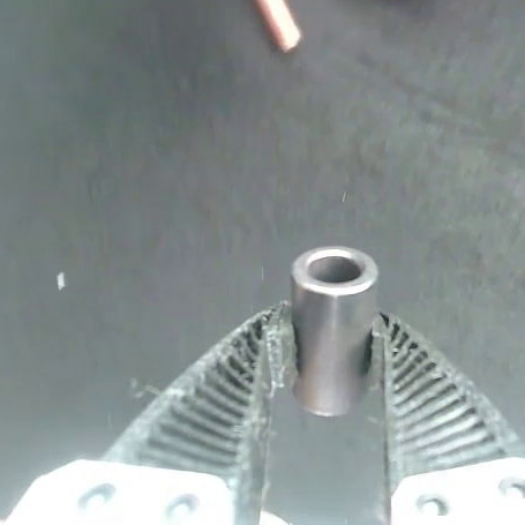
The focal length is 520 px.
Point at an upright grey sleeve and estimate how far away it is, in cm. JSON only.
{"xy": [335, 306], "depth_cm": 11.5}
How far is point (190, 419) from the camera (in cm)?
9.2
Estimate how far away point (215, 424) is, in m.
0.091
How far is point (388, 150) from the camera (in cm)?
24.5
